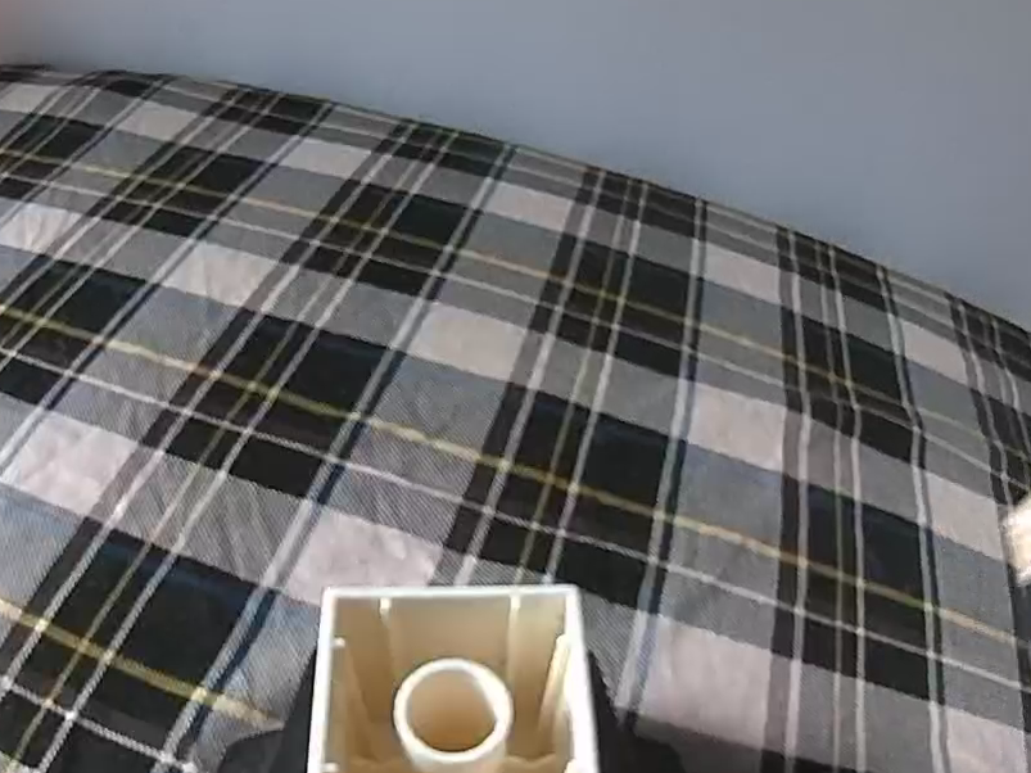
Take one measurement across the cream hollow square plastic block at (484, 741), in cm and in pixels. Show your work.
Real size ≈ 3.2 cm
Edges: (310, 743), (595, 740)
Apparent size = √((595 − 310)² + (743 − 740)²) = 285 px
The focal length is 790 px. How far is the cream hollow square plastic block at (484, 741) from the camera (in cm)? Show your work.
Distance from the camera = focal length × real size / apparent size = 790 × 3.2 / 285 = 8.9 cm
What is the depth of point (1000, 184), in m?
0.213
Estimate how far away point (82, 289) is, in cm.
18.8
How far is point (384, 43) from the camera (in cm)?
25.2
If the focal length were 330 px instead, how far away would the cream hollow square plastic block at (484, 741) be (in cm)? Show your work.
Distance from the camera = focal length × real size / apparent size = 330 × 3.2 / 285 = 3.7 cm
